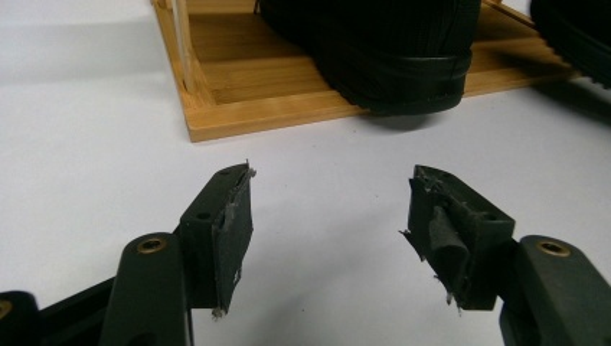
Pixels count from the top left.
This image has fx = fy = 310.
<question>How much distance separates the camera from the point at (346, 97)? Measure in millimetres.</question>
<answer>217</answer>
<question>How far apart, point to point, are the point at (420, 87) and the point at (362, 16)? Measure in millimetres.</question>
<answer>57</answer>
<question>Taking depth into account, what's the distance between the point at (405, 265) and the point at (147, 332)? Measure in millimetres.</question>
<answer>123</answer>
